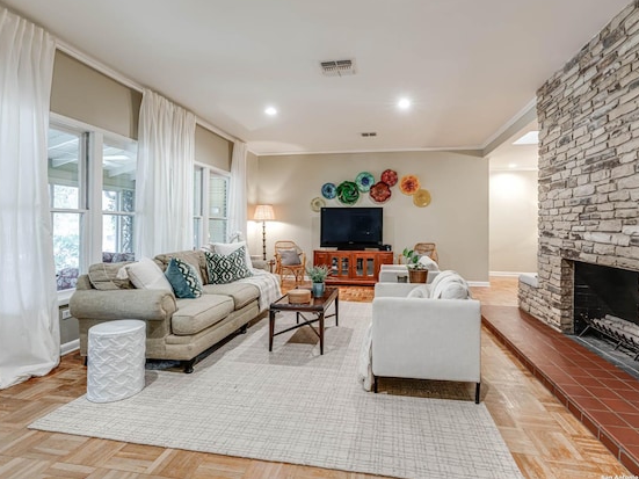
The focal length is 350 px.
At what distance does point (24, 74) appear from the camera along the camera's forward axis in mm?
2697

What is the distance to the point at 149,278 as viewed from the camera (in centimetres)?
294

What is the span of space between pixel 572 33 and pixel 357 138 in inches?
140

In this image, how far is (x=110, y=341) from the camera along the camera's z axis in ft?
7.51

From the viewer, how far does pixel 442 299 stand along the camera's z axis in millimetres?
2265

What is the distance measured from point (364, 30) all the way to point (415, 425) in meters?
2.79

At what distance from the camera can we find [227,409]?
2183 mm

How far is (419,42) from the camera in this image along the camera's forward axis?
9.34 ft

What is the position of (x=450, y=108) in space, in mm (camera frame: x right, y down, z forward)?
(1681, -1678, 4414)

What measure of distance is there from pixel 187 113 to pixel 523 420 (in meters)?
4.83

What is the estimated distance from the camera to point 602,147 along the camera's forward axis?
2726 mm

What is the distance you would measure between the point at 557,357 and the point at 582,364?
175 millimetres

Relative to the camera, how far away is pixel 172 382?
2565 millimetres

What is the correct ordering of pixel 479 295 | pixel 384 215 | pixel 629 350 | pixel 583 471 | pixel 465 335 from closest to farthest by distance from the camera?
pixel 583 471, pixel 465 335, pixel 629 350, pixel 479 295, pixel 384 215

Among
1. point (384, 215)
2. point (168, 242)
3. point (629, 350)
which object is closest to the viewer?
point (629, 350)

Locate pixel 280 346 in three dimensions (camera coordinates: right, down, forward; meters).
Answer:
(-0.37, 1.01, 3.33)

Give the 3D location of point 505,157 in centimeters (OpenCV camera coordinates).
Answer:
(343, -152, 634)

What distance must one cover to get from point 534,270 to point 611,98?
222 inches

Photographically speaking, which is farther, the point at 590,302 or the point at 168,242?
the point at 168,242

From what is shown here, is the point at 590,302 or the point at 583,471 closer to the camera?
the point at 583,471

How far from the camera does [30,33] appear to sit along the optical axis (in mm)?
2700

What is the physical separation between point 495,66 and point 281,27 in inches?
80.8

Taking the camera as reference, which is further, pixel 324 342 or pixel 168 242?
pixel 168 242
